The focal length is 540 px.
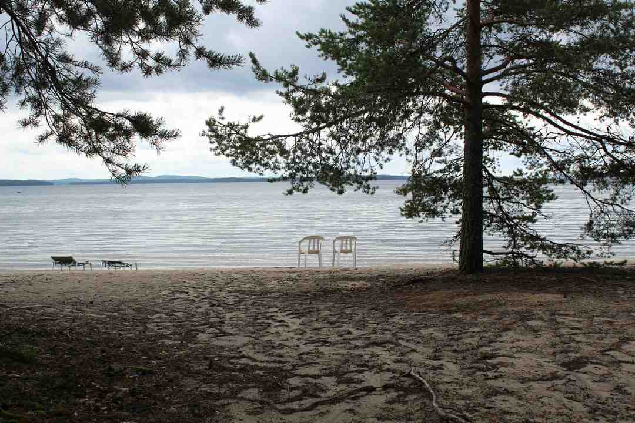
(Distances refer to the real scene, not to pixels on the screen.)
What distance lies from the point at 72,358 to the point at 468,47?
714 centimetres

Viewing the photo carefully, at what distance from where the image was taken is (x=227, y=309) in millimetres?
6789

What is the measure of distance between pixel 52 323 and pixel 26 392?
89.7 inches

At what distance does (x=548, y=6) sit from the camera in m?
6.98

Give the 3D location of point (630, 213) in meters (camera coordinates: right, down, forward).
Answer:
(5.06, 0.03, 8.73)

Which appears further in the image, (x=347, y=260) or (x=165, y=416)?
(x=347, y=260)

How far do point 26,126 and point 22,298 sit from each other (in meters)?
2.92

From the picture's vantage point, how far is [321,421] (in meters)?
3.09

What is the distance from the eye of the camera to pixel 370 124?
8.37 metres

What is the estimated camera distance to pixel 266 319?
6121mm

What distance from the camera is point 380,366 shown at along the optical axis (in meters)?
4.11

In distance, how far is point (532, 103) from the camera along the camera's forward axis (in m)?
8.10

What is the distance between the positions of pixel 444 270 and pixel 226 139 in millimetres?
4900

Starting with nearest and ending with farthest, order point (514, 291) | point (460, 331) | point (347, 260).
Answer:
1. point (460, 331)
2. point (514, 291)
3. point (347, 260)

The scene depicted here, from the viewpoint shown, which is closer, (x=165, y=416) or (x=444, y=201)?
(x=165, y=416)

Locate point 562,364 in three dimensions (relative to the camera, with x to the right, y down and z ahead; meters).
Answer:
(1.81, 1.13, 3.98)

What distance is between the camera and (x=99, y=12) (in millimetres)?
4727

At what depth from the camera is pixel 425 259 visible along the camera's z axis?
19.2 m

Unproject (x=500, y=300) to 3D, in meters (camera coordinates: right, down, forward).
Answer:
(2.19, 1.07, 6.48)

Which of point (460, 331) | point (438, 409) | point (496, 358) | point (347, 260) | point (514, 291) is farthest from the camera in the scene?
point (347, 260)

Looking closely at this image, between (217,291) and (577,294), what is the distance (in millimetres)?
5093

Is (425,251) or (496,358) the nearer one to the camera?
(496,358)

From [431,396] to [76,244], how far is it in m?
26.9
